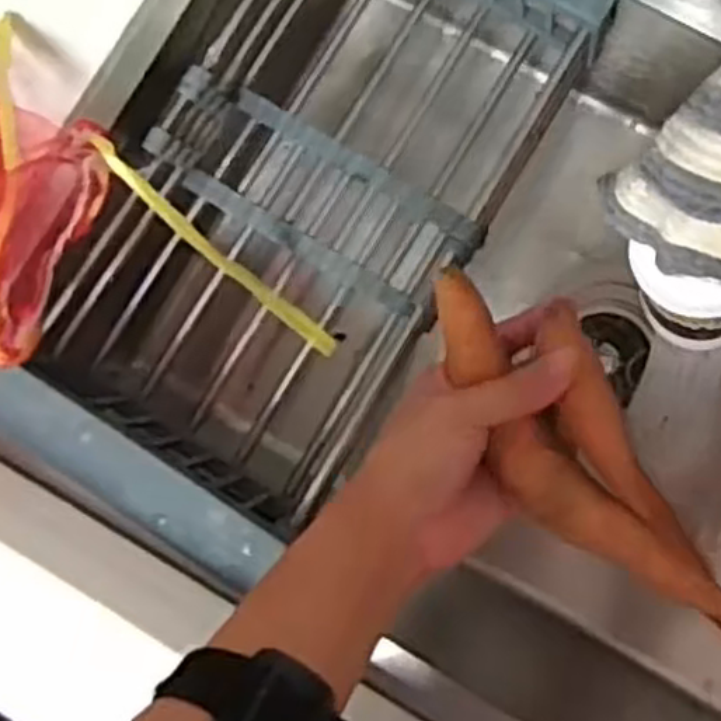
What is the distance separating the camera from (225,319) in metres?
0.633

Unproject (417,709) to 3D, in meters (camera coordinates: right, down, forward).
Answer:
(0.030, 0.161, 0.519)

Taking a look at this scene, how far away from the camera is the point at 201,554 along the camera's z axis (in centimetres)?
55.6

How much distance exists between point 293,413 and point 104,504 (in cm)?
12.0

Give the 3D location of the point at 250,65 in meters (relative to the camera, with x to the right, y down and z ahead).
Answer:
(-0.069, -0.183, 0.614)

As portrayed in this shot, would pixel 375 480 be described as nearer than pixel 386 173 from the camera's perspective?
Yes

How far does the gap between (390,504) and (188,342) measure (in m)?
0.247

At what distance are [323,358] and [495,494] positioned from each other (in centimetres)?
18.2

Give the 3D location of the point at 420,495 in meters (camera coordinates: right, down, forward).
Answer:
(0.026, 0.054, 0.435)

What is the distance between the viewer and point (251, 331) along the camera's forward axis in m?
0.631

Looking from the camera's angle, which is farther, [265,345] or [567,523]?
[265,345]

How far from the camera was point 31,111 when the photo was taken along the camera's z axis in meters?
0.573

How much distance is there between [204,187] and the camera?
2.058 ft

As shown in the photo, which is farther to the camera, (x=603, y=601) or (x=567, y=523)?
(x=603, y=601)

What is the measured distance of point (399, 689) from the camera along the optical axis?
517mm

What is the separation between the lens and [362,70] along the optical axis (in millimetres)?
615

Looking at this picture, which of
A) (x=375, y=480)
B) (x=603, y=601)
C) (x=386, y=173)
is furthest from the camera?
(x=603, y=601)

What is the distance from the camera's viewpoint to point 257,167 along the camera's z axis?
2.060ft

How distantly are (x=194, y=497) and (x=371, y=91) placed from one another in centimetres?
25.7

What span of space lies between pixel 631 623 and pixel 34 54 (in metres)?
0.623

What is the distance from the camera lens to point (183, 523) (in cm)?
56.1

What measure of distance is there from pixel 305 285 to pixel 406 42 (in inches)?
6.46

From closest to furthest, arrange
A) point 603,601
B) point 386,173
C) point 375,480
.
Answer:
point 375,480 → point 386,173 → point 603,601
